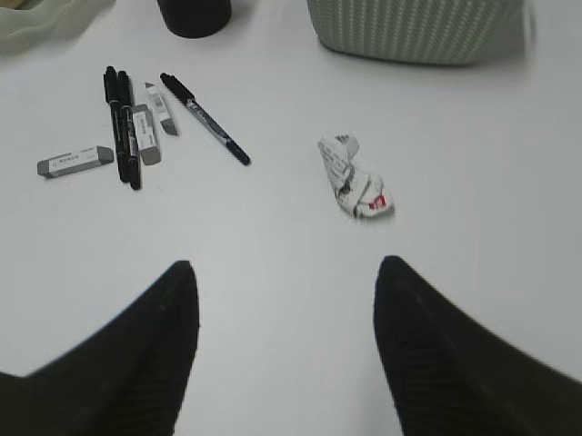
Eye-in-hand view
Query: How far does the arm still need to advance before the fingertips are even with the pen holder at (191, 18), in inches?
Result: 15.7 in
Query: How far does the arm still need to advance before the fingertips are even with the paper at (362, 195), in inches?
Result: 9.5 in
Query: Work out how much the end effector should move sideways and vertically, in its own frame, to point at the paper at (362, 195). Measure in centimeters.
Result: Right: 6.6 cm, down: 7.7 cm
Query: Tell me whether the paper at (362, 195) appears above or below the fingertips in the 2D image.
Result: Above
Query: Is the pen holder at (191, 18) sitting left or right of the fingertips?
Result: Left
